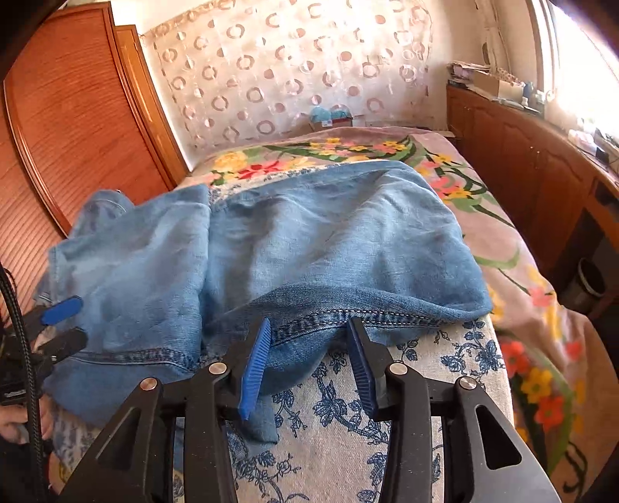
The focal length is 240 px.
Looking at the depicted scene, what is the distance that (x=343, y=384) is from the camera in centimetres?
13.1

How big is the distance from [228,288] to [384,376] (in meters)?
0.136

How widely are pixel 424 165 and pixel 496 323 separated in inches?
27.10

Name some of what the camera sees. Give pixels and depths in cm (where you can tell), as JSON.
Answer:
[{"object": "bed", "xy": [522, 271]}, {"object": "jeans", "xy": [310, 232], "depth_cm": 21.3}]

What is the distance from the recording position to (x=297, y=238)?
20.5 centimetres

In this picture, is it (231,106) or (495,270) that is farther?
(231,106)

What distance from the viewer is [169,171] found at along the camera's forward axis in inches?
45.17

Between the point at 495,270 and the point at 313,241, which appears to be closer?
the point at 313,241

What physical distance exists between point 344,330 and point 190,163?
238.7cm

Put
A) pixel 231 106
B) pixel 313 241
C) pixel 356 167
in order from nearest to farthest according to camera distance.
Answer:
1. pixel 313 241
2. pixel 356 167
3. pixel 231 106

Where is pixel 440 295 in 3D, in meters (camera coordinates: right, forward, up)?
(0.093, 0.150, -0.021)

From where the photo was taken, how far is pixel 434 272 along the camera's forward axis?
0.530 ft

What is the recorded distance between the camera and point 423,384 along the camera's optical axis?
0.066 meters

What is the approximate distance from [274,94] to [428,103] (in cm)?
119.7

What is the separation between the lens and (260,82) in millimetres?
1419

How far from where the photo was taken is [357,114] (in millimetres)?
1563

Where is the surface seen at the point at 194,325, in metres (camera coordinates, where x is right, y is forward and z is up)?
(-0.076, 0.143, -0.040)

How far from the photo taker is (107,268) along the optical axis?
7.82 inches
